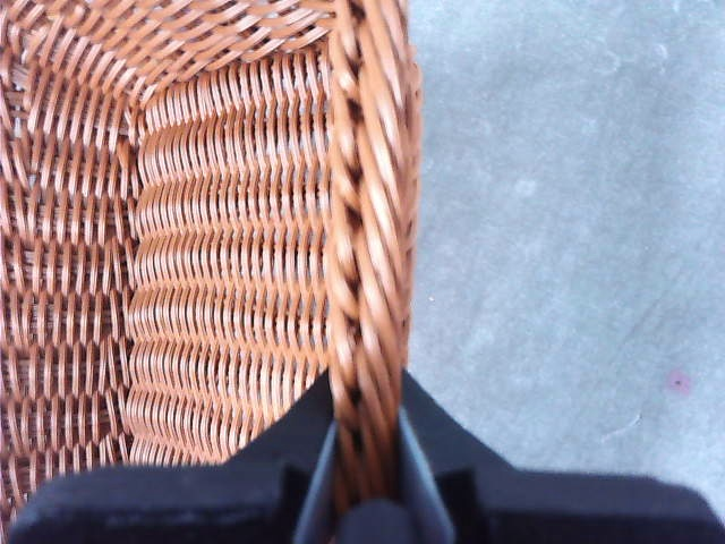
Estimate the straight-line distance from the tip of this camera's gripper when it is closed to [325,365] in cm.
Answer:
5.0

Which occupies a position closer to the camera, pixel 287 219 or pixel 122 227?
pixel 287 219

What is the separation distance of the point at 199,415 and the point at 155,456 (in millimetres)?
40

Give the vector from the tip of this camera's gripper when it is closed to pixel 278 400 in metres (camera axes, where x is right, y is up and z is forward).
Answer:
(-0.035, -0.023, 0.058)

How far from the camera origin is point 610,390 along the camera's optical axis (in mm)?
256

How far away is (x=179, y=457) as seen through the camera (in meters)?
0.226

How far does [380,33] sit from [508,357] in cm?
20.9

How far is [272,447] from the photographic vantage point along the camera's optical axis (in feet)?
0.277

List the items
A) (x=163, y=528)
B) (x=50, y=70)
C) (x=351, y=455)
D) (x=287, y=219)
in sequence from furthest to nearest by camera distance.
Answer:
1. (x=50, y=70)
2. (x=287, y=219)
3. (x=351, y=455)
4. (x=163, y=528)

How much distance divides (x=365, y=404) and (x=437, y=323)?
0.636 feet

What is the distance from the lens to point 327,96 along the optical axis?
19.0cm

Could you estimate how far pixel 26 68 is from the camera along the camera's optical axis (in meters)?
0.223

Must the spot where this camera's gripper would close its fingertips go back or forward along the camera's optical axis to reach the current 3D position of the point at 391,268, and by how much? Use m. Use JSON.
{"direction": "back", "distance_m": 0.034}

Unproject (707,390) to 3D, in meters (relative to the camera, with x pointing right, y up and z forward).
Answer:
(0.160, -0.057, 0.244)

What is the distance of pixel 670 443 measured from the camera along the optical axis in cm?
24.5

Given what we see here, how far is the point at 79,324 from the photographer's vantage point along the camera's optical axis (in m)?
0.245

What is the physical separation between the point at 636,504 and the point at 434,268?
241 mm

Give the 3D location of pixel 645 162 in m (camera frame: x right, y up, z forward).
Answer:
(0.143, 0.056, 0.268)

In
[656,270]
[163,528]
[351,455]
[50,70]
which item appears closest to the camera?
[163,528]

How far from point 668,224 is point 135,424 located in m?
0.282

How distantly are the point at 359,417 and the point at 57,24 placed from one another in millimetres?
215

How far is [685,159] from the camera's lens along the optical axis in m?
0.263

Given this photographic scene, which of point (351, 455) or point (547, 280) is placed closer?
point (351, 455)

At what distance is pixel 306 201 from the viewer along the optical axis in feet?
0.630

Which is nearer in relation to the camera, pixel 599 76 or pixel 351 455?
pixel 351 455

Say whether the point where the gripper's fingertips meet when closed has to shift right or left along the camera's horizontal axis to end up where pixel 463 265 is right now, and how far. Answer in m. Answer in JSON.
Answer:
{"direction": "right", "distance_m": 0.053}

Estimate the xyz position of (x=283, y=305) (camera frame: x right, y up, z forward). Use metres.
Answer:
(-0.033, -0.013, 0.193)
